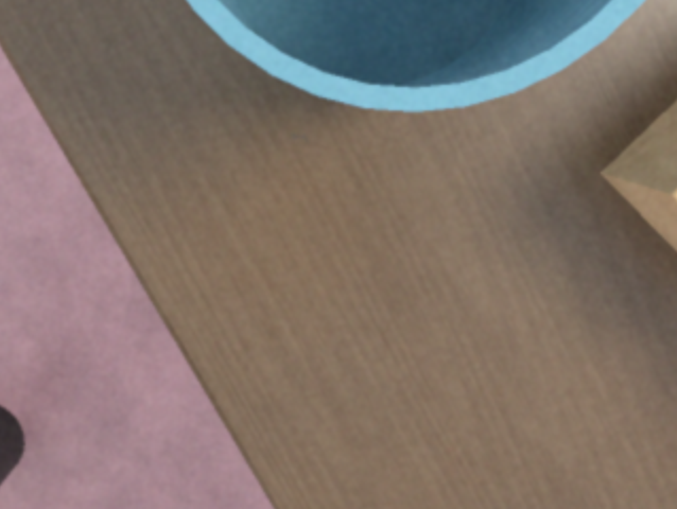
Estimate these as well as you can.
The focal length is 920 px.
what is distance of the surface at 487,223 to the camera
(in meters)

Approx. 0.22 meters.

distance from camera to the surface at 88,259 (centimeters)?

Approx. 94 centimeters.

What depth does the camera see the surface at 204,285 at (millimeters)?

Approx. 224 millimeters.

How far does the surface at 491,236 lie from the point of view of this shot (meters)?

Approx. 0.22 meters.

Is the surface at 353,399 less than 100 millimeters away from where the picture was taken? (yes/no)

No.

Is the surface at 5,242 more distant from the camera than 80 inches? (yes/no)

No.

